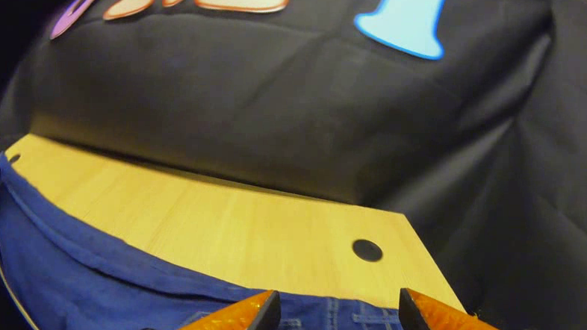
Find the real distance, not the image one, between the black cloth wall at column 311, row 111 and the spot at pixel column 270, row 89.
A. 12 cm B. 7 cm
B

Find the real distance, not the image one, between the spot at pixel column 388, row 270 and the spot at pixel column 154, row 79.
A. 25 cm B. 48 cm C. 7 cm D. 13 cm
B

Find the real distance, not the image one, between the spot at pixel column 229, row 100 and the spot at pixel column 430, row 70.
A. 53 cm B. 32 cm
B

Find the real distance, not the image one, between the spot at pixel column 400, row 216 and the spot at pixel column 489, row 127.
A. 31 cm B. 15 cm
A

